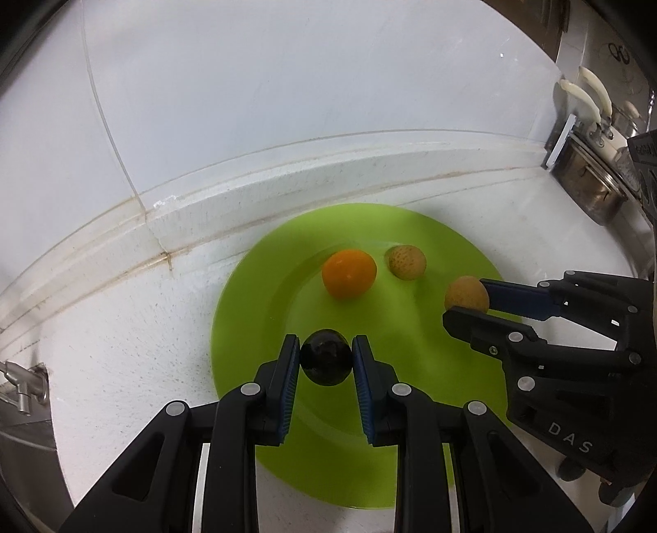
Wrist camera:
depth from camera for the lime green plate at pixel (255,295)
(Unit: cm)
It's about 16.1 cm away.
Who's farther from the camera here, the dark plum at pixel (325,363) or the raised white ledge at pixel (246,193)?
It would be the raised white ledge.
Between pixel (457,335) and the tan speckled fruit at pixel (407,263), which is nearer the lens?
It looks like pixel (457,335) is nearer.
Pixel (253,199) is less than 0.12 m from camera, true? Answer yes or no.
no
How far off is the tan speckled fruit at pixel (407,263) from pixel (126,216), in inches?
I'd say 9.0 in.
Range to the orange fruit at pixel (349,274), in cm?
It's about 15.7 cm away.
